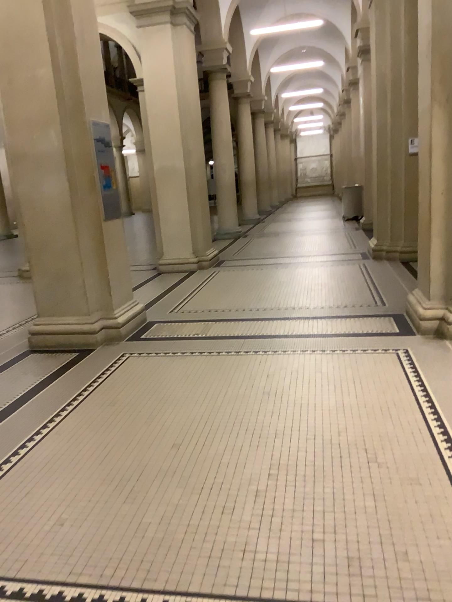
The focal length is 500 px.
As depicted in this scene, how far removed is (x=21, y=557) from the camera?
202 centimetres

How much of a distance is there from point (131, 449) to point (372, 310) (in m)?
2.99

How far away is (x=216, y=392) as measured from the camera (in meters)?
3.46

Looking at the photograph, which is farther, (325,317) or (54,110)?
(325,317)

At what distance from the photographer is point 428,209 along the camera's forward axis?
4.23 m

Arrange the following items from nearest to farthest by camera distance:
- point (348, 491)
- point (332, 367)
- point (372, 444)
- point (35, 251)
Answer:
point (348, 491), point (372, 444), point (332, 367), point (35, 251)

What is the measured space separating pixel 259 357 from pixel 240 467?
1.65m

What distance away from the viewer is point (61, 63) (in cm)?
435

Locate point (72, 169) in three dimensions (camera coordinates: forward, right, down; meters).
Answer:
(4.56, -1.39, -1.14)

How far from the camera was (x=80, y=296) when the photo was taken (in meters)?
4.86

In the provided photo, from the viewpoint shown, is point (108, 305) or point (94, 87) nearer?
point (94, 87)

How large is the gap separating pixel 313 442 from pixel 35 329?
10.1 feet

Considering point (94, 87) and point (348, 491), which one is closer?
point (348, 491)

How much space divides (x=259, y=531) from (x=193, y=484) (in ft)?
1.51

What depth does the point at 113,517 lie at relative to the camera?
2.20 m

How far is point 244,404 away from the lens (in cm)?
323

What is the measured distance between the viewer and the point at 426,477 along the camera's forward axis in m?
2.31

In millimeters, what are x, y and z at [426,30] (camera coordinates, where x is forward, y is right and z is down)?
(3955, 1594, -2093)

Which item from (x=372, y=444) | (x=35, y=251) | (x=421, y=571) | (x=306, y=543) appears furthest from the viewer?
(x=35, y=251)

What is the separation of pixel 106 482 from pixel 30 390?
5.14 ft

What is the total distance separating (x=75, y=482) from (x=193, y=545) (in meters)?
0.80

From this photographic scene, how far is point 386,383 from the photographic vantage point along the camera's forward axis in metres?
3.34

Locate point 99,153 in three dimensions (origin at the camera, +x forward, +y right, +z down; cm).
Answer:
(466, -118, -132)
